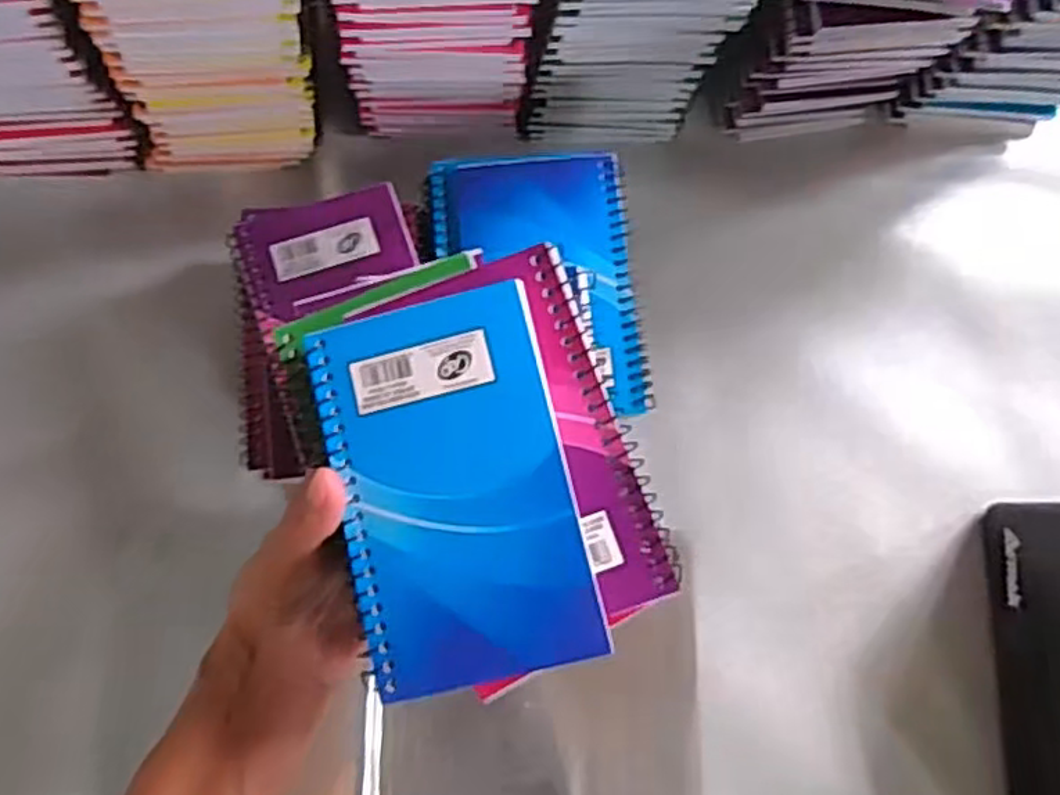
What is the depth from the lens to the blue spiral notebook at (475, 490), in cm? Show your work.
Edge pixels: (403, 305), (499, 683)
Real size across the line of sight ≈ 13.7 cm
Size in the image = √((499 - 403)² + (683 - 305)²) = 390 px
Focal length ≈ 860 px
Distance = focal length × real size / size in the image = 860 × 13.7 / 390 = 30.2 cm
